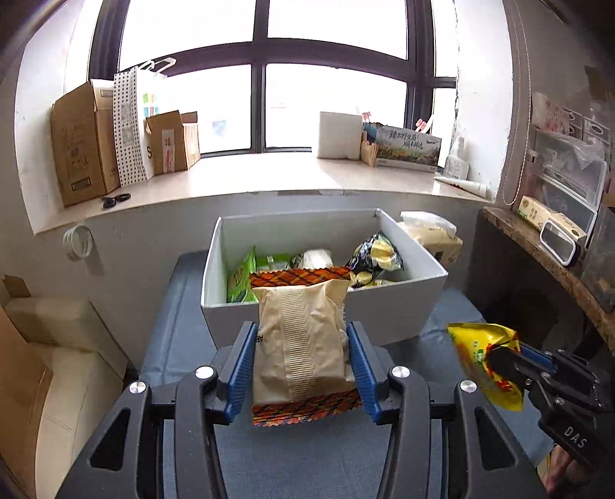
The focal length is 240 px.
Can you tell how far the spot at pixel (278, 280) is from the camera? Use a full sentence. Relative to the camera, the spot at pixel (278, 280) sits at a depth of 134mm.
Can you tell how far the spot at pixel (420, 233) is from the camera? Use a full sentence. Relative to the camera, the spot at pixel (420, 233) sits at a depth of 430mm.
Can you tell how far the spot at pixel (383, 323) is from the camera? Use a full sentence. Relative to the camera, the spot at pixel (383, 323) sits at a depth of 276mm.
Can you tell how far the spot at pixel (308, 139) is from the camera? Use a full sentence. Relative to the camera, the spot at pixel (308, 139) sits at a depth of 935mm.
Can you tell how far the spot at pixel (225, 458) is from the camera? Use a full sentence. Relative to the camera, the spot at pixel (225, 458) sits at a depth of 180mm.
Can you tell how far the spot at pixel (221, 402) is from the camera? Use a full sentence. Relative to the camera, the spot at pixel (221, 402) sits at a depth of 67mm.
